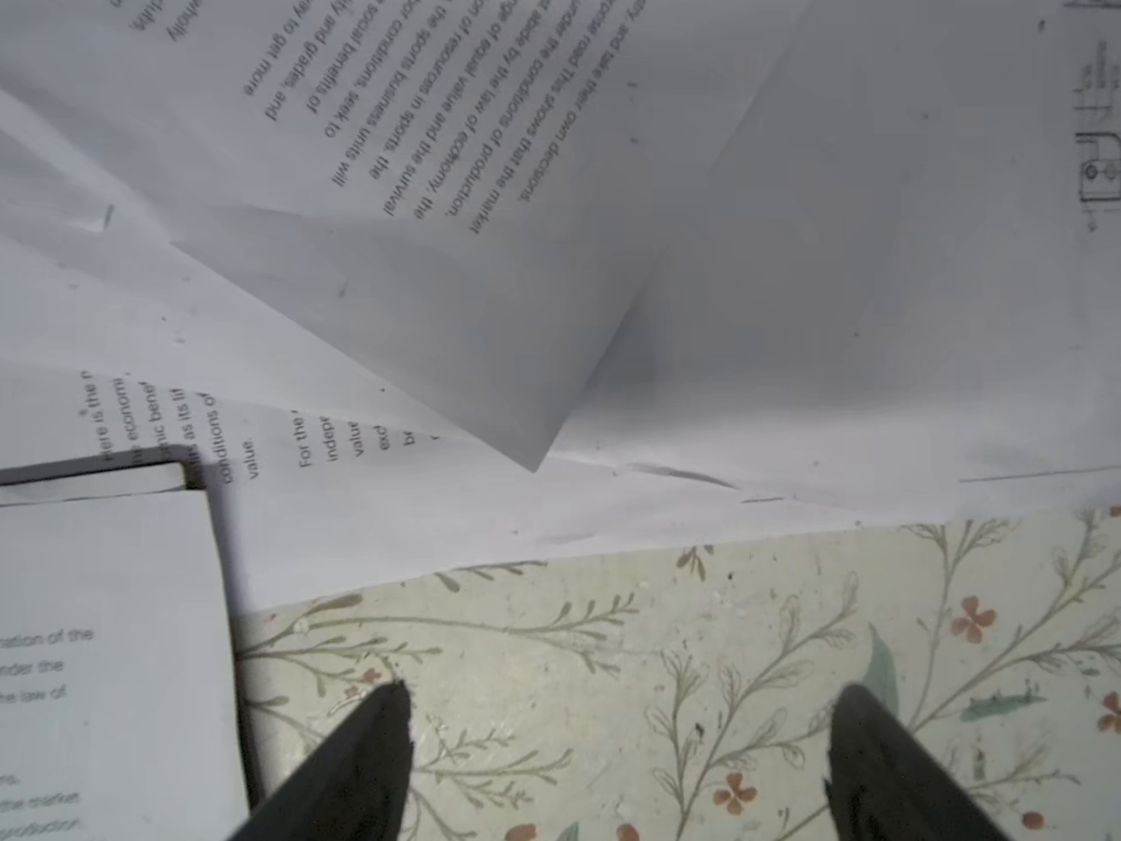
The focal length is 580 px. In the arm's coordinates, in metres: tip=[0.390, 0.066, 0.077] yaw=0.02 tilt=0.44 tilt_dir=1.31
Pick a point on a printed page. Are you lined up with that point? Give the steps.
Printed page: pixel (37, 751)
Where the gripper would land: (587, 575)
Error right in the picture ~ -0.133 m
Error up in the picture ~ -0.032 m
Picture right, in the arm's axes = (cos(yaw), sin(yaw)) = (cos(0.02), sin(0.02)) = (1.000, 0.020)
Picture up, in the arm's axes = (-sin(yaw), cos(yaw)) = (-0.020, 1.000)
Move = error right * picture right + error up * picture up = -0.133 * (1.000, 0.020) + (-0.032) * (-0.020, 1.000) = (-0.132, -0.035) m
New position = tip + move = (0.390, 0.066) + (-0.132, -0.035) = (0.258, 0.031) m
Distance to move = sqrt((-0.132)**2 + (-0.035)**2) = 0.137 m
Lined up (within 0.02 m)? 0.137 >= 0.02, so no
